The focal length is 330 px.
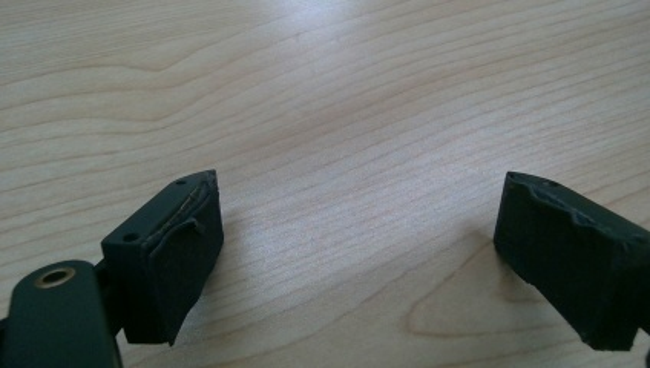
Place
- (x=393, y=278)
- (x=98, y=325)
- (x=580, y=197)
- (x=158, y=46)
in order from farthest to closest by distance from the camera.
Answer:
1. (x=158, y=46)
2. (x=393, y=278)
3. (x=580, y=197)
4. (x=98, y=325)

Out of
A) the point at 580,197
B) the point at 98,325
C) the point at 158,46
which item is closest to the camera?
the point at 98,325

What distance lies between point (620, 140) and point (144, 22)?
192mm

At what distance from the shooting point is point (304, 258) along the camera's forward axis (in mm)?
97

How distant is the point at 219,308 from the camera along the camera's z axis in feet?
0.30

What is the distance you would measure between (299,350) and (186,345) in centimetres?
3.0

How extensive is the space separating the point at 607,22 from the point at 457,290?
0.14m

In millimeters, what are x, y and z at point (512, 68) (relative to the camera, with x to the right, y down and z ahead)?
(75, -46, 131)

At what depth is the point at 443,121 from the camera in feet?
0.39

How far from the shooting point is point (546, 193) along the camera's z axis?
6.9 centimetres

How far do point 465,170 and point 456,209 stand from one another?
1.5 centimetres

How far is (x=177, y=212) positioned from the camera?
6.8 centimetres

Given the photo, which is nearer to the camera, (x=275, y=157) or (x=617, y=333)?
(x=617, y=333)

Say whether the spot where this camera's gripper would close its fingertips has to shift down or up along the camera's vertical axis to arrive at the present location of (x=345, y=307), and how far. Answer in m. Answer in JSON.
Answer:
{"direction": "down", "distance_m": 0.028}

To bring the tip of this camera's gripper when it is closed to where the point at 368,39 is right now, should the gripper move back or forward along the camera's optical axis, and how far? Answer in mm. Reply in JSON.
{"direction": "forward", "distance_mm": 25}

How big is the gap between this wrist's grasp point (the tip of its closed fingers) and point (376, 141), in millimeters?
23

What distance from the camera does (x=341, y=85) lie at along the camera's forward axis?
12.7 cm

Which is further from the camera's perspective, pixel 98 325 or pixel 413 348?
pixel 413 348

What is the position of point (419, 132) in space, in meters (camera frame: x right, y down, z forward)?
(0.034, -0.018, 0.117)

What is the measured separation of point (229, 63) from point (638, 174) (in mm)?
151

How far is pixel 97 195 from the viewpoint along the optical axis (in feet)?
0.35

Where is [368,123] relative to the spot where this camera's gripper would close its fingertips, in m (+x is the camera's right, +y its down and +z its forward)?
(0.005, -0.028, 0.006)

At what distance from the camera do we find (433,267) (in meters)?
0.10

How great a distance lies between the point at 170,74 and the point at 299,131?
0.06 metres

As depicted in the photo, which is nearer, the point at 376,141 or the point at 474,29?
the point at 376,141

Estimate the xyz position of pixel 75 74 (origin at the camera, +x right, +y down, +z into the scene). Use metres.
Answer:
(-0.098, -0.043, 0.130)

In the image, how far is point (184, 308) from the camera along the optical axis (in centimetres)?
6.8
